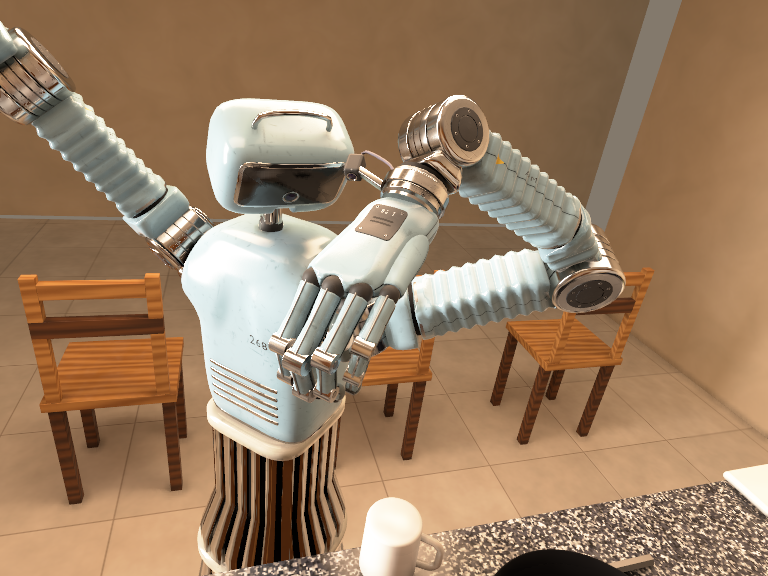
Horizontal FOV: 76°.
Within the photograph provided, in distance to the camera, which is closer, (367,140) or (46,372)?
(46,372)

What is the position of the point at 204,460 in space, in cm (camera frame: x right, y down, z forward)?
(-74.1, 71.2, 204.3)

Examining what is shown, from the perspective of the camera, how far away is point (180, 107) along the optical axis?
13.287 feet

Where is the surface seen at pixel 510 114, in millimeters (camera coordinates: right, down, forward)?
(1244, -1706, 4867)

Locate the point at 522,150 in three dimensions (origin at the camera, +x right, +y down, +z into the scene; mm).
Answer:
(1423, -1412, 5083)

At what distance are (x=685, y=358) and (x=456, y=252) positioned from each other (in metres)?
2.024

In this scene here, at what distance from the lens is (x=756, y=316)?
2.650 meters

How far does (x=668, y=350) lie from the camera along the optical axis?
10.459ft

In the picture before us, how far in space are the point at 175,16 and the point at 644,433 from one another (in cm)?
423.0

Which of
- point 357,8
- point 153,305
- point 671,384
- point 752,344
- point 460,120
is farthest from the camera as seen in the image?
point 357,8

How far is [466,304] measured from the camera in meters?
0.656

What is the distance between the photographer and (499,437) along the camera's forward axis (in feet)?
7.794

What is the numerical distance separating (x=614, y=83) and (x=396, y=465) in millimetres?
4649

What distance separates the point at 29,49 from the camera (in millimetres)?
611

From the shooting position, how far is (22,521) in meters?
1.713

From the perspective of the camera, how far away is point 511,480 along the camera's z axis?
7.027 feet

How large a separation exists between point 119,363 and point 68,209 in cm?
307.5

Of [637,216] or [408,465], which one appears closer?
[408,465]

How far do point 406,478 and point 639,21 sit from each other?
4946mm

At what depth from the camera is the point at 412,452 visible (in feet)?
7.093

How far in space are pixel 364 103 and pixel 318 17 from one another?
2.532 ft

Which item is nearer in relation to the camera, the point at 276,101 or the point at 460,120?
the point at 460,120

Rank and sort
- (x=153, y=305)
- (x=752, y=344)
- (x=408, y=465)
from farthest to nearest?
(x=752, y=344) > (x=408, y=465) > (x=153, y=305)
